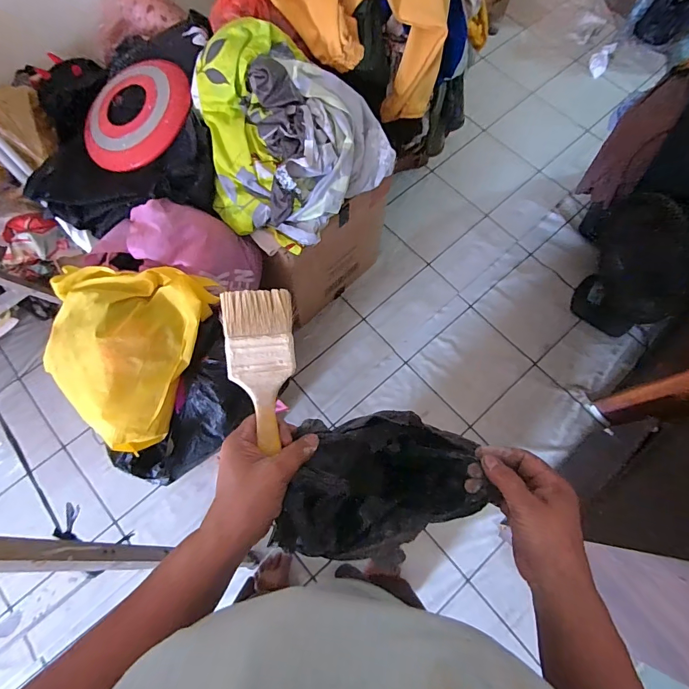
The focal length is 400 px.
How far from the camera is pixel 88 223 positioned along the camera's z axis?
0.91 metres

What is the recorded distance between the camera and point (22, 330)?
50.93 inches

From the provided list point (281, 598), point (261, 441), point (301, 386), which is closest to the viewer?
point (281, 598)

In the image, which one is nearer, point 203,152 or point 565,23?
point 203,152

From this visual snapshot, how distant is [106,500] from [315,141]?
116.2cm

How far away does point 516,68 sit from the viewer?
187.9 cm

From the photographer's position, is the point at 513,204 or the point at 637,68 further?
the point at 637,68

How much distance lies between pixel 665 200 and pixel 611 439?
72.9 centimetres

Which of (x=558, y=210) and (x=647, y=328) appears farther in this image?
(x=558, y=210)

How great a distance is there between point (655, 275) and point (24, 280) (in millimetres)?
1908

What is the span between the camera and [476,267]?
1503mm

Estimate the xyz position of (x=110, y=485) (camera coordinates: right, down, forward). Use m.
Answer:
(-0.712, 0.428, 1.204)

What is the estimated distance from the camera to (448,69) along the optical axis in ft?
3.54

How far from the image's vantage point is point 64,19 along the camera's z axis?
1.21 meters

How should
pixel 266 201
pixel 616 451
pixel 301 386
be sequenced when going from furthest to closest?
pixel 301 386, pixel 616 451, pixel 266 201

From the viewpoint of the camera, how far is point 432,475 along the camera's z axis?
0.46m

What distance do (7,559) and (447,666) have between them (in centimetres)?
53.4

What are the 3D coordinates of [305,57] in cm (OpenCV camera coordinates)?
(-8.8, -64.8, 89.5)

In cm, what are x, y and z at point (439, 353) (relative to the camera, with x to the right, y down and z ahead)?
(32.8, 3.2, 136.4)

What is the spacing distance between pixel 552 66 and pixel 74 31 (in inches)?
77.64

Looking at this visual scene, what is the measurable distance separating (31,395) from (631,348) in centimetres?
204.1

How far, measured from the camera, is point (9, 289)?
1.09 m

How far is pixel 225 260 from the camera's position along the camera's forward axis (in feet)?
2.83
